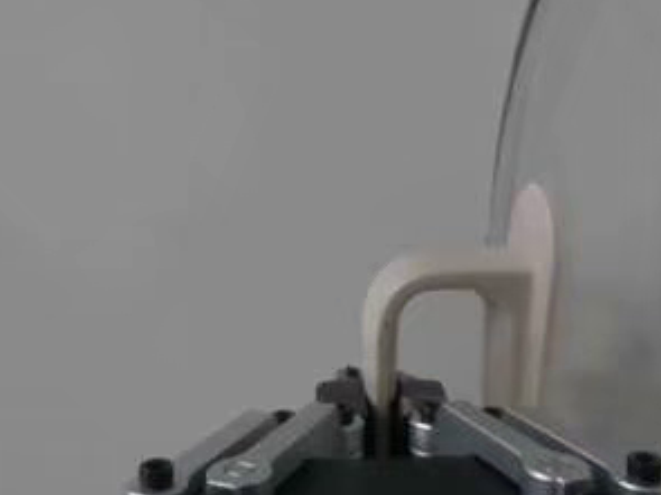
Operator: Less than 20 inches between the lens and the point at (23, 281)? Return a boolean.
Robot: False
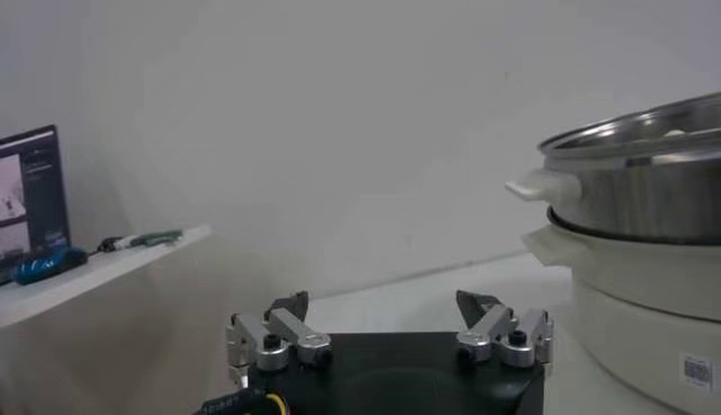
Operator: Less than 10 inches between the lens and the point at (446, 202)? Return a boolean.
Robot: False
